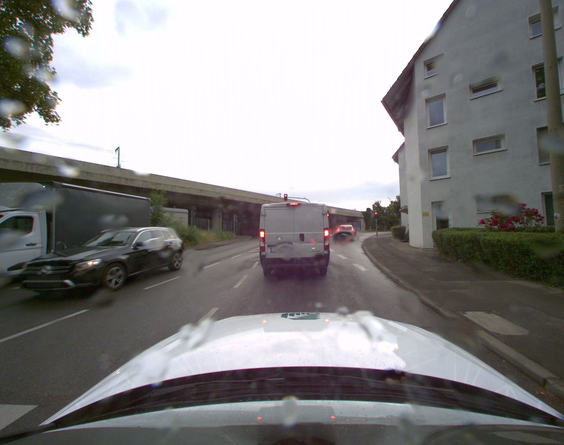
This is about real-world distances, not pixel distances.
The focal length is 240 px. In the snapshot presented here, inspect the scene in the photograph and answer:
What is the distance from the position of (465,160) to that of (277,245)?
1042 cm

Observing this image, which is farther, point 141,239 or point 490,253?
point 141,239

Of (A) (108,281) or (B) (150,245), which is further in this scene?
(B) (150,245)

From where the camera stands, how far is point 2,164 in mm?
20470

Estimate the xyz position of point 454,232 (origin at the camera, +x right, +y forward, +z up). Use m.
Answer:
(6.24, 8.11, -0.35)

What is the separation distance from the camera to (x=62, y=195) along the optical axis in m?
8.79

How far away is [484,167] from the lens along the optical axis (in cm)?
1030

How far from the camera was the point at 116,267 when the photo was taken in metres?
6.57

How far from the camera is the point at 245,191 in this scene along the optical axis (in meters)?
38.2

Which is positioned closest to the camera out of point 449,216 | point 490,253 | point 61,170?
point 490,253

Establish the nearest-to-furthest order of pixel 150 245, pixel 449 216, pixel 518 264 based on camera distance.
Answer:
pixel 518 264
pixel 150 245
pixel 449 216

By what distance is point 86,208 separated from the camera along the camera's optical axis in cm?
966

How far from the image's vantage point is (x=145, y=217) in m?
12.9

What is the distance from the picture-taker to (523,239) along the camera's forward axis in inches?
195

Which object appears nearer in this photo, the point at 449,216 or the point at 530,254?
the point at 530,254

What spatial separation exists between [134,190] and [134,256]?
26437 mm

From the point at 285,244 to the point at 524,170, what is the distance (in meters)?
11.0

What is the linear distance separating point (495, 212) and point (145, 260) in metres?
11.1

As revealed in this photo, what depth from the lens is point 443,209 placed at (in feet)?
45.5

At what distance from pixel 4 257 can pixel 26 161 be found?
66.8 ft

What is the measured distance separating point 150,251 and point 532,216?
459 inches

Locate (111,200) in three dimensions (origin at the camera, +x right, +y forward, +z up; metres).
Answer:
(-7.45, 10.91, 0.94)

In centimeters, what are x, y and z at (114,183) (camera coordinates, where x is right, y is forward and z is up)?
(-1732, 2577, 401)
